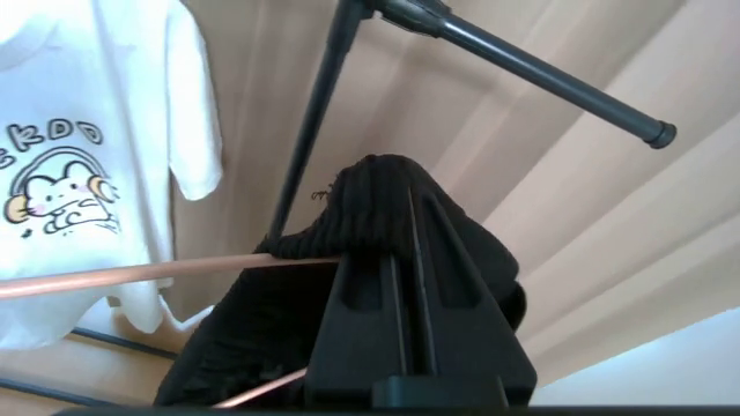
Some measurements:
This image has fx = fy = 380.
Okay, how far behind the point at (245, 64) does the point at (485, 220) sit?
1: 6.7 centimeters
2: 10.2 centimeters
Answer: 2: 10.2 centimeters
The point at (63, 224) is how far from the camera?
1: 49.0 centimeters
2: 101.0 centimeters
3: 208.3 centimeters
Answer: 1: 49.0 centimeters
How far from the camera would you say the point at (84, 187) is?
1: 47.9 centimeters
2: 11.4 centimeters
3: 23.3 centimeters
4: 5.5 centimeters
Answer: 1: 47.9 centimeters
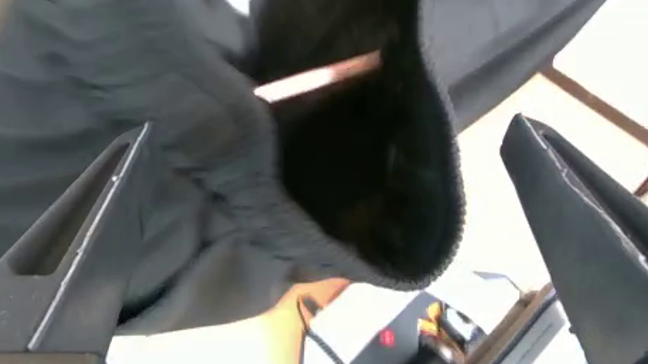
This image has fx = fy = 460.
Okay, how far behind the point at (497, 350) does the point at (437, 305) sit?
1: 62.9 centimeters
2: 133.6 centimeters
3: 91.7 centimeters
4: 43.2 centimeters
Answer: 1: 62.9 centimeters
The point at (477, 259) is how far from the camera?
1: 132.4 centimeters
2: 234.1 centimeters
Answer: 1: 132.4 centimeters
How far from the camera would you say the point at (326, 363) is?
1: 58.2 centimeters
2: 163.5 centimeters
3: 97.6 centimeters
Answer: 3: 97.6 centimeters
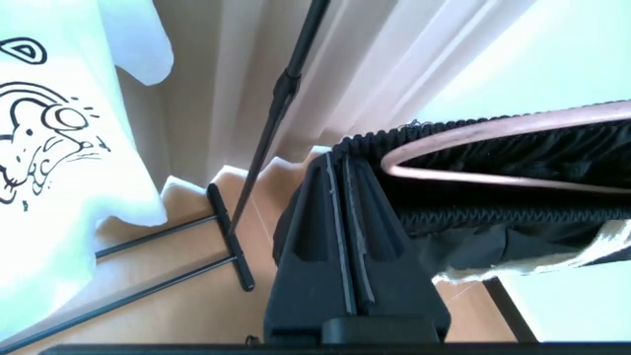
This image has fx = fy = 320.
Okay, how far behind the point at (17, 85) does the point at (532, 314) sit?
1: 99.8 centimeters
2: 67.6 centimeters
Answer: 1: 99.8 centimeters
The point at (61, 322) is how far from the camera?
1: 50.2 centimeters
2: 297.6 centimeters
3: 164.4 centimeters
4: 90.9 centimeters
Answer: 4: 90.9 centimeters
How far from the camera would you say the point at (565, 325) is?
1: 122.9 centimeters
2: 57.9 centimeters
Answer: 1: 122.9 centimeters
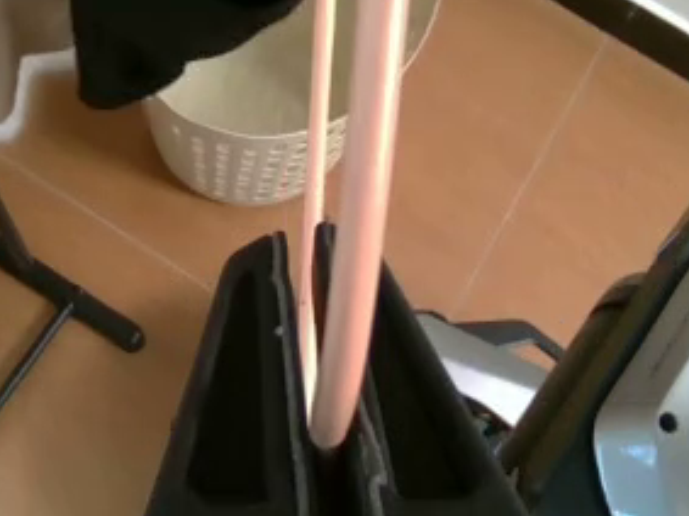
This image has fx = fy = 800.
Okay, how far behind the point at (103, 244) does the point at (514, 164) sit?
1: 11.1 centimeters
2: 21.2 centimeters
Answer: 2: 21.2 centimeters
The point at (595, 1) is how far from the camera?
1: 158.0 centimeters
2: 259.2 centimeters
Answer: 1: 158.0 centimeters
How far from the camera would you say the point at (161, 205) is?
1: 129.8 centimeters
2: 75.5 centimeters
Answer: 1: 129.8 centimeters
